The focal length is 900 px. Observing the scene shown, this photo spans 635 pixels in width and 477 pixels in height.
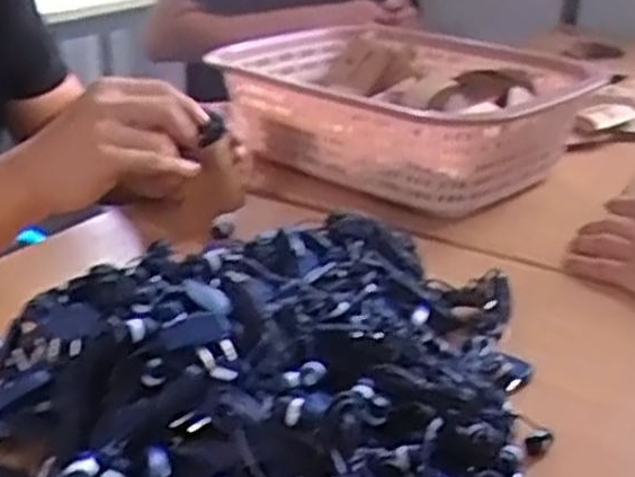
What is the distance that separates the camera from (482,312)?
2.015 ft

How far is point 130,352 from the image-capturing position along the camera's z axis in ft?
1.56

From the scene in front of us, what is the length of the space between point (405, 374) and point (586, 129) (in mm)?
550

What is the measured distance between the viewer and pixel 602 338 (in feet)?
2.01

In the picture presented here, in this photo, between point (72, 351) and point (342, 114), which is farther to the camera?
point (342, 114)

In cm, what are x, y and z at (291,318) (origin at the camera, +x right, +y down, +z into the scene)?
(-1.5, 4.5, 51.1)

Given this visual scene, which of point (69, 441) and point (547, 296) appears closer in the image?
point (69, 441)

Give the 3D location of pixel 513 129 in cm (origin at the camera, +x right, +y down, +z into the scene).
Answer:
(16.7, -9.3, 75.8)

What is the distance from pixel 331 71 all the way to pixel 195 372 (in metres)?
0.66

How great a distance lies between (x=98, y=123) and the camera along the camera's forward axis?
0.66 m

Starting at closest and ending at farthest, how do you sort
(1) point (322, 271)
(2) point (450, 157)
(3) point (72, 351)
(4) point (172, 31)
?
(3) point (72, 351), (1) point (322, 271), (2) point (450, 157), (4) point (172, 31)

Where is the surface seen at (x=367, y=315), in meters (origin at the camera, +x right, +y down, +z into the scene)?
(0.031, 0.048, 0.560)

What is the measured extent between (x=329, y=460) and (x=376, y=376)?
0.09 meters

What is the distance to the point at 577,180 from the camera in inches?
35.29

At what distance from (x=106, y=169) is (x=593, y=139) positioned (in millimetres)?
520

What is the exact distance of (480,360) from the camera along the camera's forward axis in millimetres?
574

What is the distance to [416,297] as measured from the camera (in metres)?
0.62

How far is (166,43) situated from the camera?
5.006ft

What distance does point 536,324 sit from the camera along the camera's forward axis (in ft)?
2.04

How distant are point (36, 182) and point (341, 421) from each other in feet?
1.20

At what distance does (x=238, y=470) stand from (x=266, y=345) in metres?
0.09

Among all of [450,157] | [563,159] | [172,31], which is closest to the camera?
[450,157]
